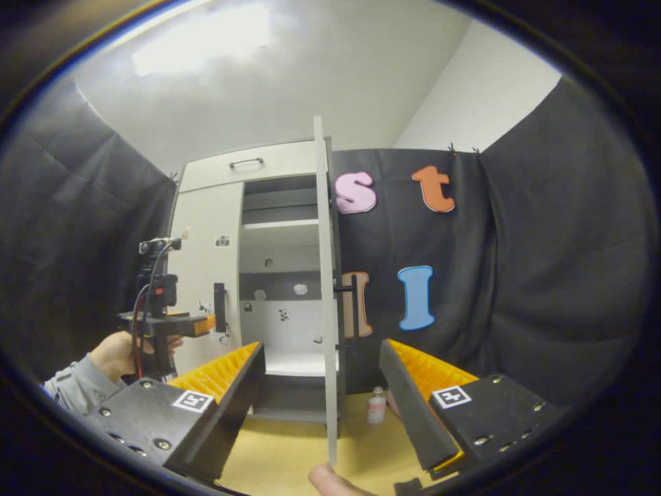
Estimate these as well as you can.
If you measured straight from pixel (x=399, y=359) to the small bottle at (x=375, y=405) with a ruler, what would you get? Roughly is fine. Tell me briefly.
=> About 61 cm apart.
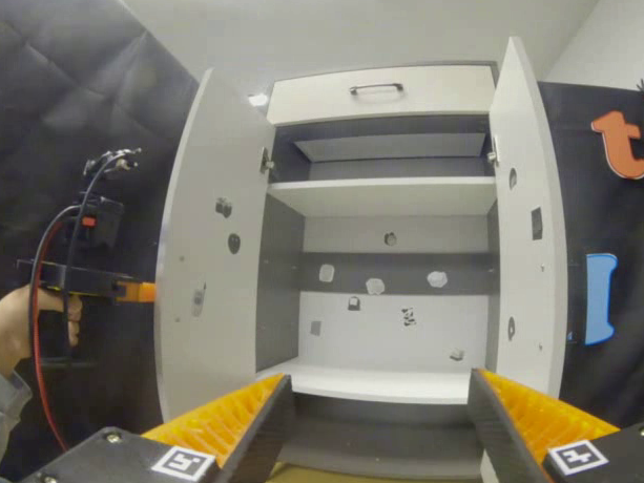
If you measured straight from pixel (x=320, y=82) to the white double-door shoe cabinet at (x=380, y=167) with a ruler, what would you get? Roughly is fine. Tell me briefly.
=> About 32 cm apart.
